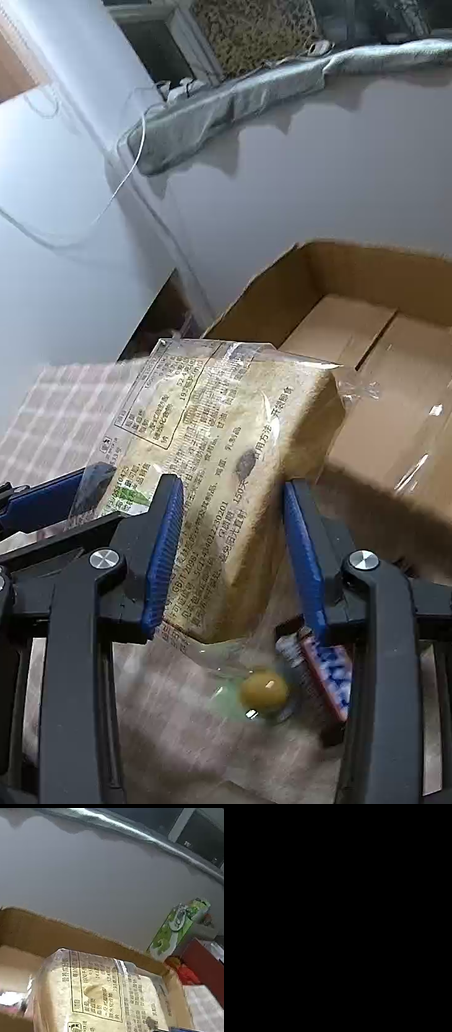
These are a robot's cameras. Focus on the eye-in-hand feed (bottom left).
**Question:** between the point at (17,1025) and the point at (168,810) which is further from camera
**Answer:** point at (168,810)

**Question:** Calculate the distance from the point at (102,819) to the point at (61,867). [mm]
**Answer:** 170

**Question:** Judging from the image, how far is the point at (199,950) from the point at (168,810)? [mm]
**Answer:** 1097

